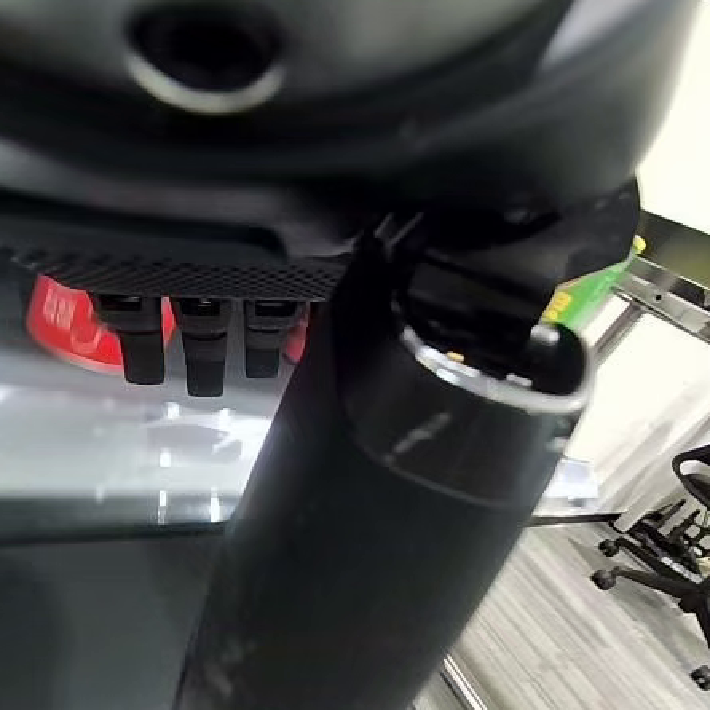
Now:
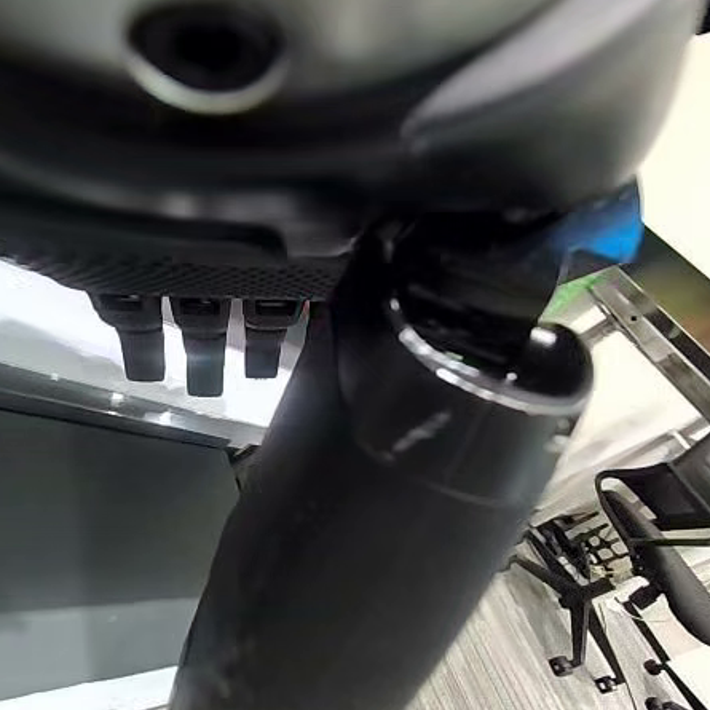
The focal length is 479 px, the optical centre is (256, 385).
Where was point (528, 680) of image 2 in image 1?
[676, 702]
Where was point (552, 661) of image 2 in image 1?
[694, 674]
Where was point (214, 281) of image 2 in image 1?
on the gripper
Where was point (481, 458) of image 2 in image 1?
on the gripper
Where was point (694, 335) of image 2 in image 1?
out of view
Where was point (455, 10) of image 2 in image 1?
on the gripper
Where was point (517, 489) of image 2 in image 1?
on the gripper
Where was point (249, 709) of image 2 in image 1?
on the gripper
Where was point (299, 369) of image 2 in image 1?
on the gripper
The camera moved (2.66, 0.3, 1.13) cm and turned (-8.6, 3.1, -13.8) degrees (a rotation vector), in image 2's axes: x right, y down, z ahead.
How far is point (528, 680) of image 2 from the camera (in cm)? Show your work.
Match in image 1: (676, 702)
Lens distortion: too large to triangulate
Estimated depth ≈ 136.3 cm
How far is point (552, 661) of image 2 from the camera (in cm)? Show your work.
Match in image 1: (694, 674)
Lens distortion: too large to triangulate
Estimated depth ≈ 151.1 cm
